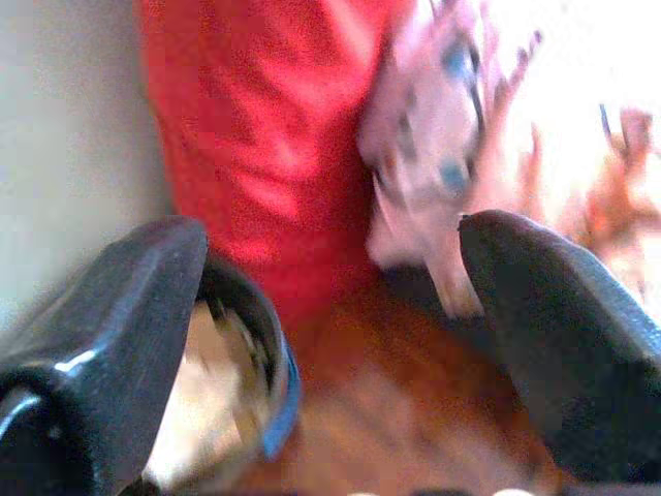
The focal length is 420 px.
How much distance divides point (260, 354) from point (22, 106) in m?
0.376

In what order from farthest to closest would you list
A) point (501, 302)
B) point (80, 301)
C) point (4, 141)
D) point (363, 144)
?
point (363, 144), point (4, 141), point (501, 302), point (80, 301)

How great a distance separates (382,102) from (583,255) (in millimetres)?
486

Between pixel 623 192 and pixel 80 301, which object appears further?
pixel 623 192

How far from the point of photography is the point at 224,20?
0.299 metres

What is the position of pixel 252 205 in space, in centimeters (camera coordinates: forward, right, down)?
(48.4, -8.9, -4.9)

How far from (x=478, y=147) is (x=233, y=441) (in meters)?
0.462

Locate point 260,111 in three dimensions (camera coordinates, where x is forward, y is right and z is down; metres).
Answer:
(0.379, -0.062, -0.125)

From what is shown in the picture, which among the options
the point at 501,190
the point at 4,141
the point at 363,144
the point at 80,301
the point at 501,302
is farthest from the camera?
the point at 363,144

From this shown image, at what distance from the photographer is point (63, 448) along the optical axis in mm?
57

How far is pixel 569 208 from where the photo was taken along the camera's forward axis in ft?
1.433

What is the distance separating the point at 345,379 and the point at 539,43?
59.7cm

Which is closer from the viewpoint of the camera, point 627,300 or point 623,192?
point 627,300

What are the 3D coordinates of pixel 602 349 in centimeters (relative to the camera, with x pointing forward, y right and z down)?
(6.1, 4.1, 1.5)

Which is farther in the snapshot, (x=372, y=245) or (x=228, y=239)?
(x=372, y=245)

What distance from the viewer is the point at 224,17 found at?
0.973 ft

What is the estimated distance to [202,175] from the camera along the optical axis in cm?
43.6

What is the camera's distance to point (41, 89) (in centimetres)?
37.3

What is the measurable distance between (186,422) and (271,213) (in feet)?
0.938

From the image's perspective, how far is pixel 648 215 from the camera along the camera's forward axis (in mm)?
387

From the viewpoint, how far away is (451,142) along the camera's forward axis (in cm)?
49.2

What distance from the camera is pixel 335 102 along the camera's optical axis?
44.5 centimetres

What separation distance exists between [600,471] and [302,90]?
374 mm
